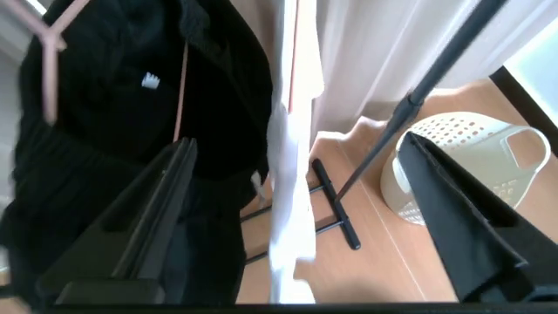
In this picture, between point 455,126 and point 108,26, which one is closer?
point 108,26

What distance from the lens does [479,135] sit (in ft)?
3.256

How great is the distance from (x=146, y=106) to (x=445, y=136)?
1112mm

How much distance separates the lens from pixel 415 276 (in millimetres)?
1071

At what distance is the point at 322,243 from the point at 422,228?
16.21 inches

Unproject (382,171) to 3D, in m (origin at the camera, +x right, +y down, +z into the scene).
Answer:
(0.440, 0.058, 1.177)

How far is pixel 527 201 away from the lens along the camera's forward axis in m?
1.144

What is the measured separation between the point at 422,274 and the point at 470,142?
526 millimetres

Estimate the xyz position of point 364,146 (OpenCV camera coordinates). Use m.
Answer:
(0.396, -0.047, 1.281)

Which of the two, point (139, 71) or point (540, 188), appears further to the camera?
point (540, 188)

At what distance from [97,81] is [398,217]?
1.192 meters

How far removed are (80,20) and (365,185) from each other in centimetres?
118.5

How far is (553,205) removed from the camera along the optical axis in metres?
1.130

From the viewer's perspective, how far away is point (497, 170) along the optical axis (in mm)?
962

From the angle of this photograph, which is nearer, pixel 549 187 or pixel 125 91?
pixel 125 91

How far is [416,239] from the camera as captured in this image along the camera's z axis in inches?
44.19

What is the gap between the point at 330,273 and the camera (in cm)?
109.7

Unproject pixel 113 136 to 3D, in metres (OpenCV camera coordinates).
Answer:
(-0.120, -0.015, 0.207)

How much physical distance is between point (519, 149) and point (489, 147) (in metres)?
0.105

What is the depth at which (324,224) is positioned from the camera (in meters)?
1.166

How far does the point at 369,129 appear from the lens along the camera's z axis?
1.310 metres
